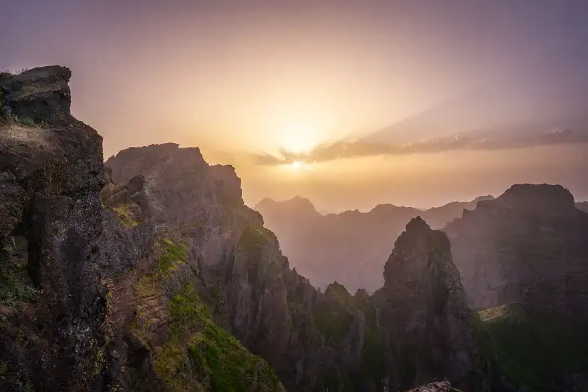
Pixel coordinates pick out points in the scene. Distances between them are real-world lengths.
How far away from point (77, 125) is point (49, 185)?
20.6ft

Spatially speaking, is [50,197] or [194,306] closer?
[50,197]

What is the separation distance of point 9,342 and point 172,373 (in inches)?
864

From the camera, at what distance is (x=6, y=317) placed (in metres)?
12.7

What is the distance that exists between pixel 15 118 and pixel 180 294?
117 feet

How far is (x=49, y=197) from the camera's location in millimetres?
16016

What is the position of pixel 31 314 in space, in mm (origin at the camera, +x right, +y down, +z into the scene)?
(-12335, 5563, 13961)

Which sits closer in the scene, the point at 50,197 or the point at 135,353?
the point at 50,197

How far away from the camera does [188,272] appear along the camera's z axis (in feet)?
185

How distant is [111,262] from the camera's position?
1043 inches

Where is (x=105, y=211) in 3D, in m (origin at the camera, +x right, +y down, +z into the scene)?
(-17.57, 1.44, 27.73)

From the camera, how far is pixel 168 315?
34500 mm

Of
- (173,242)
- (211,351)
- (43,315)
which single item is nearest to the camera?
(43,315)

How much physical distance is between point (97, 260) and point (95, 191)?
596 centimetres

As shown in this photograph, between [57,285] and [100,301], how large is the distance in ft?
9.68

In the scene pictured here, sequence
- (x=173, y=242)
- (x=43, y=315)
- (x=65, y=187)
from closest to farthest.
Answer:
(x=43, y=315), (x=65, y=187), (x=173, y=242)

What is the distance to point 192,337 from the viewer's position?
40.7 metres

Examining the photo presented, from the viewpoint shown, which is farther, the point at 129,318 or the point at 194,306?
the point at 194,306

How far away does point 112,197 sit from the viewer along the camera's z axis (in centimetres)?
3709

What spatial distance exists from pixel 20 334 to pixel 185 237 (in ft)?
207

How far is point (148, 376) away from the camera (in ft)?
85.6

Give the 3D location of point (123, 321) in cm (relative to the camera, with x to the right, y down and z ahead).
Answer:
(-1455, 1071, 2530)

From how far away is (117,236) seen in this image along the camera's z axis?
28.7m
